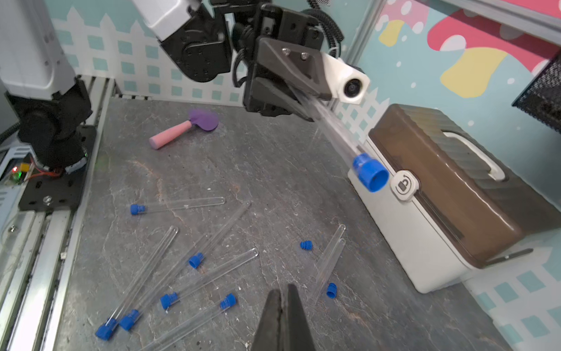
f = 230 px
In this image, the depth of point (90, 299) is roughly 0.30 m.
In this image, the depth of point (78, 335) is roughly 0.28 m.
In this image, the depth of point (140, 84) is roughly 0.67 m.
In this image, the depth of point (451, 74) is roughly 0.57 m.
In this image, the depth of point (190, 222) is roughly 0.42 m.
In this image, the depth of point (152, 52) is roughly 0.63 m.
